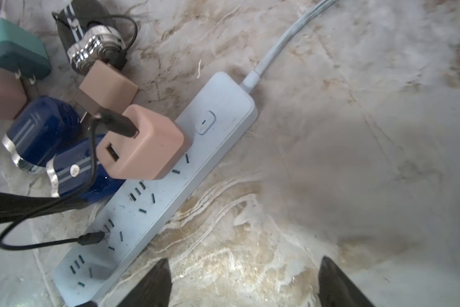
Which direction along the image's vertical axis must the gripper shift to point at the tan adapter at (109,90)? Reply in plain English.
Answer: Needs to go up.
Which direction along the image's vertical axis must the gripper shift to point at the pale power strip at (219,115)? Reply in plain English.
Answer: Needs to go up.
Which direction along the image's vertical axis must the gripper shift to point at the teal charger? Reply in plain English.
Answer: Needs to go up.
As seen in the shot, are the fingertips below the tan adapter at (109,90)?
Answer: Yes.
